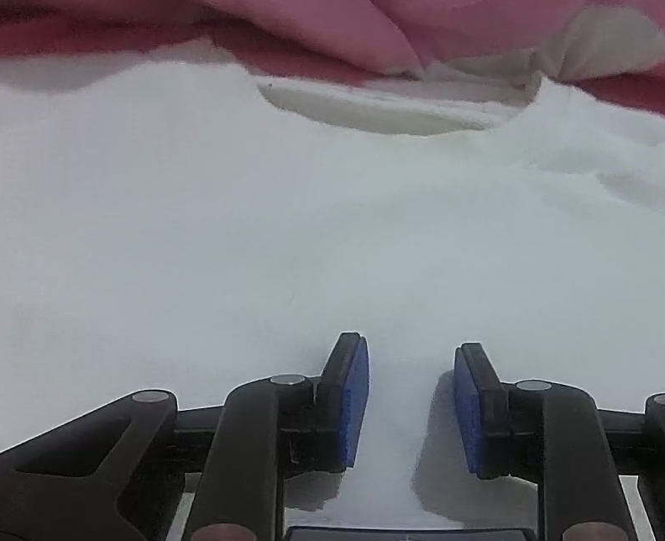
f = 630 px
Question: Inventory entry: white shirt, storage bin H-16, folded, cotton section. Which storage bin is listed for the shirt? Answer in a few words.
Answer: Bin H-16

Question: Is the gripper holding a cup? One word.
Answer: No

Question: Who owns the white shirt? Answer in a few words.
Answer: Can't tell from the photo

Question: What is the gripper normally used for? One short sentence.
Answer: It is used to grasp and move objects.

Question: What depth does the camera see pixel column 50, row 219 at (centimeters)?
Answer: 15.8 centimeters.

